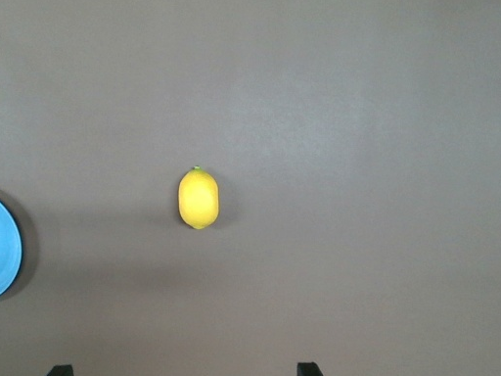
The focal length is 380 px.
Based on the photo, the length of the lemon is estimated at 9.1 cm.
The lemon is at a depth of 54.2 cm.
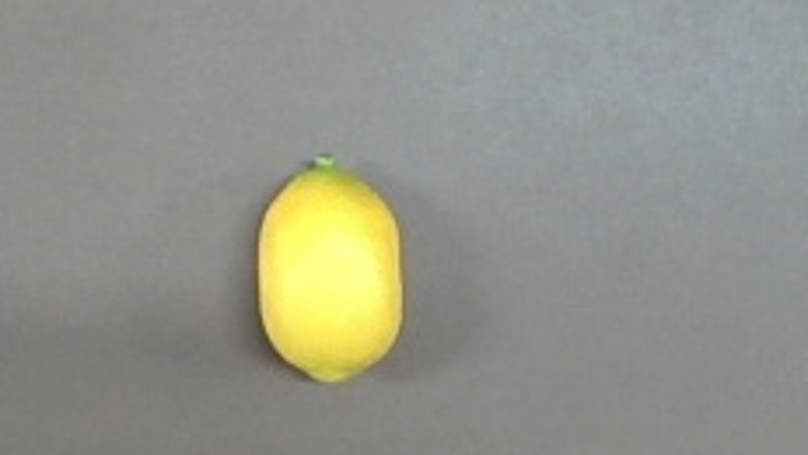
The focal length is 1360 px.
Based on the photo, the length of the yellow lemon is estimated at 9.1 cm.
The yellow lemon is at a depth of 54.5 cm.
